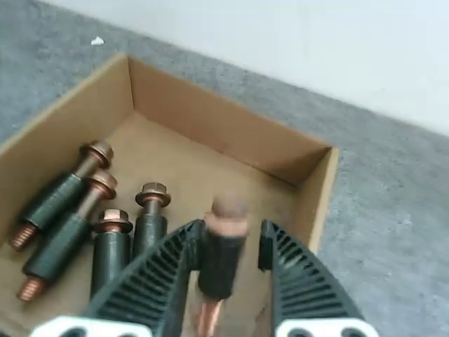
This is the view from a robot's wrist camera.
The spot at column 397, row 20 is 3.4 inches above the floor.
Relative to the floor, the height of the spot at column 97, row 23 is 0.0 inches.
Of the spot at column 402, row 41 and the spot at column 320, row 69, the spot at column 320, row 69 is lower.
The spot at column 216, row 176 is 0.0 inches above the floor.
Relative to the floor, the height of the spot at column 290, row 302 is 4.1 inches.
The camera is 7.4 inches above the floor.
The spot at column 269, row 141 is 1.3 inches above the floor.
